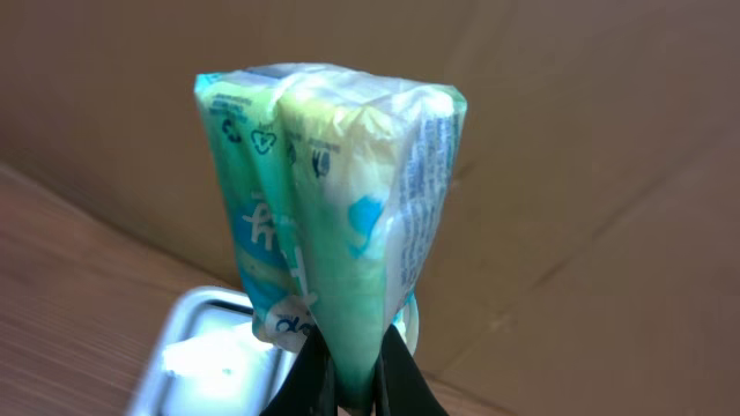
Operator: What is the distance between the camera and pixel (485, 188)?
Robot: 25.6 cm
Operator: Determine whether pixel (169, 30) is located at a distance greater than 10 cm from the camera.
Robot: yes
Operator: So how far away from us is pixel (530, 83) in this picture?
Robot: 20.7 cm
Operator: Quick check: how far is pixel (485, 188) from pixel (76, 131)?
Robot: 37.4 cm
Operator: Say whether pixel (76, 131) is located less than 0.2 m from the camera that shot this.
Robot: no
